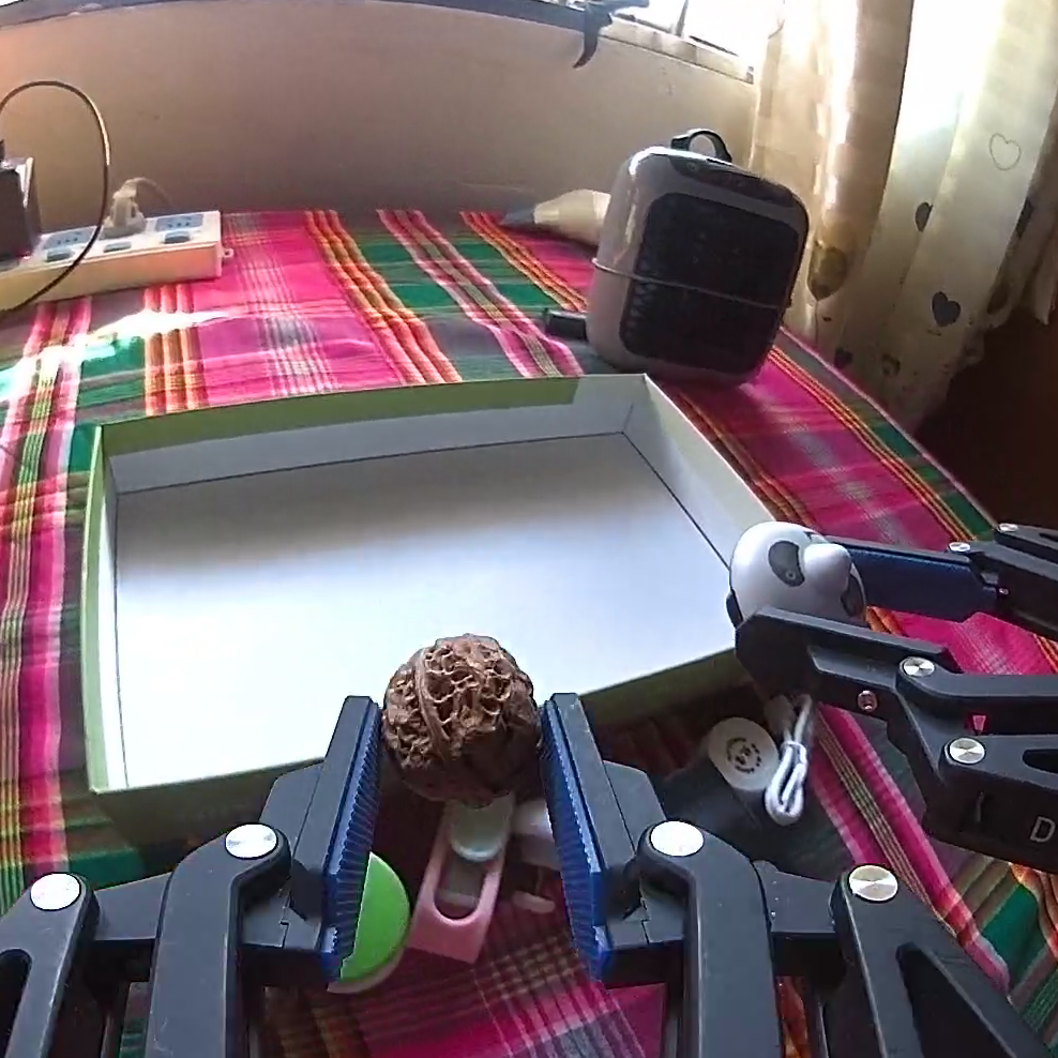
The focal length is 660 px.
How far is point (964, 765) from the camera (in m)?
0.082
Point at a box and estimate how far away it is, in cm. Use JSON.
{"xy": [271, 555], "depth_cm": 23.1}
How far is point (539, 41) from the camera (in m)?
0.492
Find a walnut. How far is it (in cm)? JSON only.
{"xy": [461, 728], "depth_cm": 10.6}
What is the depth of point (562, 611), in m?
0.234
